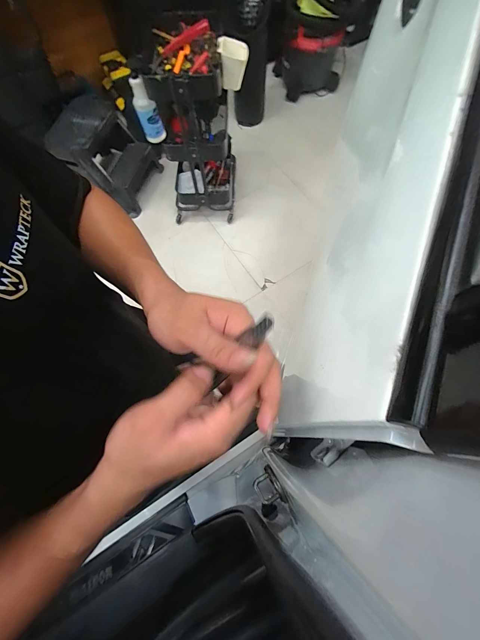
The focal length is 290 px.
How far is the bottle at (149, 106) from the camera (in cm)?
127.6
